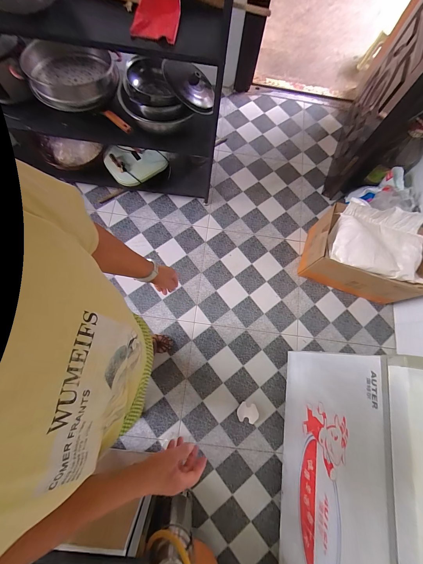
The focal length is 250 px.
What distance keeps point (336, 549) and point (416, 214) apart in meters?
1.422

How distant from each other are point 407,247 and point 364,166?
54.0 cm

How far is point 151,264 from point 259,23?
1625 mm

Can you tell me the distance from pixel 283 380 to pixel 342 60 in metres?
2.481

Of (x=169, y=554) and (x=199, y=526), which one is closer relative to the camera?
(x=169, y=554)

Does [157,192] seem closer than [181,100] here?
No

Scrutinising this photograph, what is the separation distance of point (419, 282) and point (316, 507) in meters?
1.068

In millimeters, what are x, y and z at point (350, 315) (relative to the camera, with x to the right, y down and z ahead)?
(826, 197, 1475)

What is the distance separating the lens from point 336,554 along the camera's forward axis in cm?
77.2

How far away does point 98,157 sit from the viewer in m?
1.478

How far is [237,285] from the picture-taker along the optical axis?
147.3cm

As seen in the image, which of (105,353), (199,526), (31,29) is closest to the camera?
(105,353)

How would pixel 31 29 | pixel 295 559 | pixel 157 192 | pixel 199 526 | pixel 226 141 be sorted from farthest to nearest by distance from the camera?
pixel 226 141
pixel 157 192
pixel 199 526
pixel 295 559
pixel 31 29

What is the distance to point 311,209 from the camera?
1.652 meters

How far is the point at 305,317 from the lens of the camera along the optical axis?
1458 millimetres

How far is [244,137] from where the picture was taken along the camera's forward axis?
176.3cm

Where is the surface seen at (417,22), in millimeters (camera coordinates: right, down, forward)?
(940, -1187, 1131)

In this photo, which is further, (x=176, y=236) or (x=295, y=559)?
(x=176, y=236)

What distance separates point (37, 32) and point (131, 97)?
1.150 ft

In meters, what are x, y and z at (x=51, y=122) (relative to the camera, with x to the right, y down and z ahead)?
(-0.747, -0.747, 1.158)

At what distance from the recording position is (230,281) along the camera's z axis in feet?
4.848

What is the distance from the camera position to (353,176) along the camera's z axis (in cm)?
148.5

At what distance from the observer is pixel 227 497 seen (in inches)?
47.17
